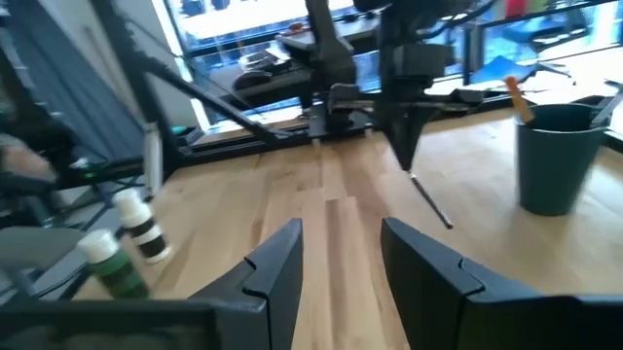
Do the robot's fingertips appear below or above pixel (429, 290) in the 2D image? The robot's fingertips appear above pixel (429, 290) in the 2D image.
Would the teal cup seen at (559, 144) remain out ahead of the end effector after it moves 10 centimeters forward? Yes.
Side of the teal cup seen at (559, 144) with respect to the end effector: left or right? Right, that's it.
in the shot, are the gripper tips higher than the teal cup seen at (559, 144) No.
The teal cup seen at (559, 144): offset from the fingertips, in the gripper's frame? Shift 21.9 centimeters to the right, 2.2 centimeters down and 19.3 centimeters forward.
